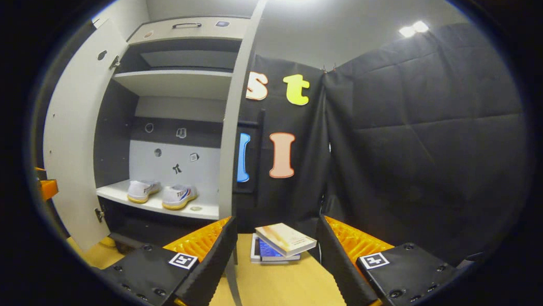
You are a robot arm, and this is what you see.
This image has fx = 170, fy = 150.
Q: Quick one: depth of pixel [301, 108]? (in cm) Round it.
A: 104 cm.
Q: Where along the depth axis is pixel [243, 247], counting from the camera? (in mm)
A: 681 mm.
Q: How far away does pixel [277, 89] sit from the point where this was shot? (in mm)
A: 1015 mm.
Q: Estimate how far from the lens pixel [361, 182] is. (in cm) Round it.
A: 74 cm.
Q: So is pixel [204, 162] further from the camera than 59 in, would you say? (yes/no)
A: No.
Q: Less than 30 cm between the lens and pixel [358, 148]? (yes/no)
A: No.
